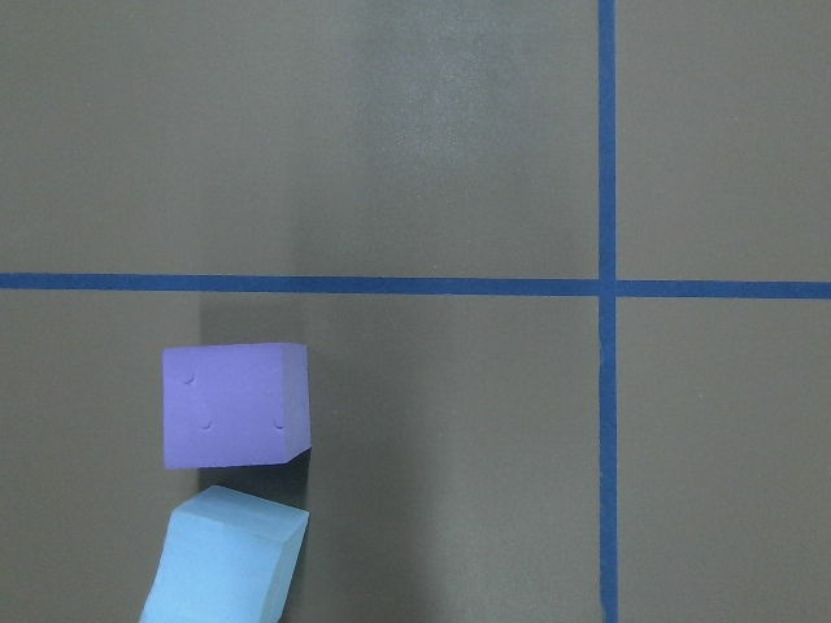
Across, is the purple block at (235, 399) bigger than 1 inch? Yes
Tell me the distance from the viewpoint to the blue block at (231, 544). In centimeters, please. 29.8 centimeters
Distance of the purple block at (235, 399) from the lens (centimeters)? 30.2 centimeters
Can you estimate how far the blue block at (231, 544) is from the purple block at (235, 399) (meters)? 0.072 meters
